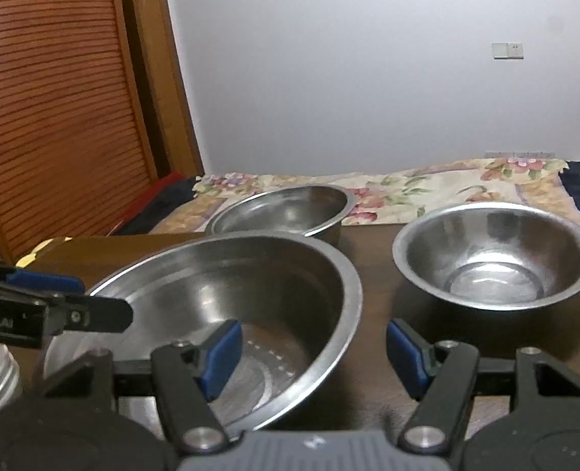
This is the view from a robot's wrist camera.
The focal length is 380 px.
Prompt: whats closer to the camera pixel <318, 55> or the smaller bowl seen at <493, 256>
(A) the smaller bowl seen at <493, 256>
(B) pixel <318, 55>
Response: A

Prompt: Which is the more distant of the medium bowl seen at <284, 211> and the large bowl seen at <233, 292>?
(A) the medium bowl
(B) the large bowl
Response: A

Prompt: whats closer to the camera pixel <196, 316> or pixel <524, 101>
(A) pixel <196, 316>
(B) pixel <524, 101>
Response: A

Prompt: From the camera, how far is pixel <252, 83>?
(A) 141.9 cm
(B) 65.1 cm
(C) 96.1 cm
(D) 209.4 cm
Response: D

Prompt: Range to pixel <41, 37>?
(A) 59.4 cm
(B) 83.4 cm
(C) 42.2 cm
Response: B

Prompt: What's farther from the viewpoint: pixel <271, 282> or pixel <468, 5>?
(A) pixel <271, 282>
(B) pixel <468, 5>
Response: B

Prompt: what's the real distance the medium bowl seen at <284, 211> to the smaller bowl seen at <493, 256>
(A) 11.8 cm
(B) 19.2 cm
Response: B

